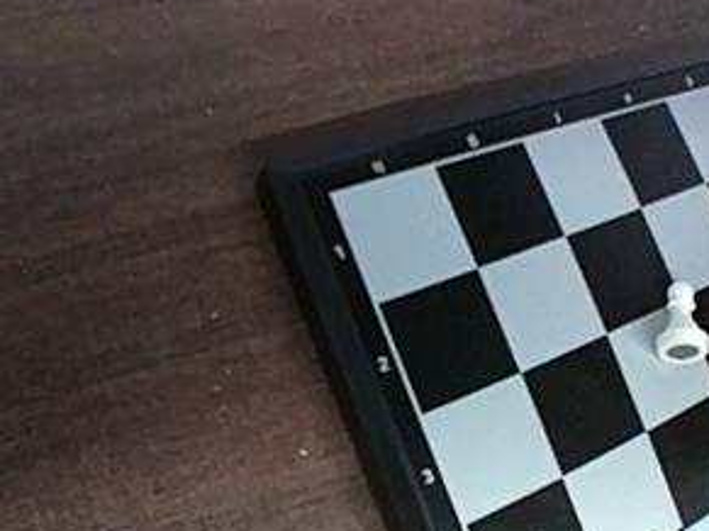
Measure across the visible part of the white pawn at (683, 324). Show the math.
Physical span ≈ 2.5 cm
Edge pixels: (683, 283), (683, 364)
Span in pixels = 364 − 283 = 81 px
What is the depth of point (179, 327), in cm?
21.7
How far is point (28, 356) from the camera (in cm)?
20.3
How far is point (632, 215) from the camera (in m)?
0.25
